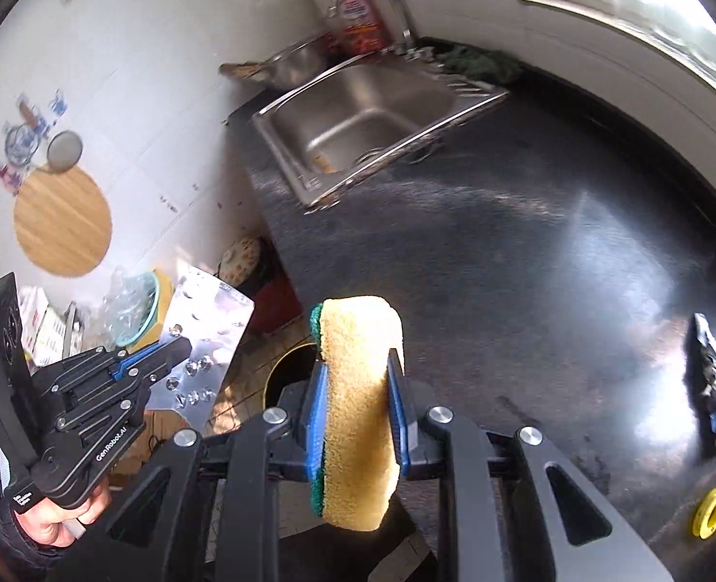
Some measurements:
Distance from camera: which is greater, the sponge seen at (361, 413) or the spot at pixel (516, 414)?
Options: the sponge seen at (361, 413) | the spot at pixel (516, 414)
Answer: the spot at pixel (516, 414)
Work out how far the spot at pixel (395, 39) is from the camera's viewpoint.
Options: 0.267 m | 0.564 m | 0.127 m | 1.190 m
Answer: 0.564 m
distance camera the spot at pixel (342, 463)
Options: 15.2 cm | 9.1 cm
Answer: 9.1 cm
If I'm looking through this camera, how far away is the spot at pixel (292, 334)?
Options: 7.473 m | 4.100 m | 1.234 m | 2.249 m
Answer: 1.234 m
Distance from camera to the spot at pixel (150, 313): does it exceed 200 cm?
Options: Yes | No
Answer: No
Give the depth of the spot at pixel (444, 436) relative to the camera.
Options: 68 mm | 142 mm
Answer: 68 mm
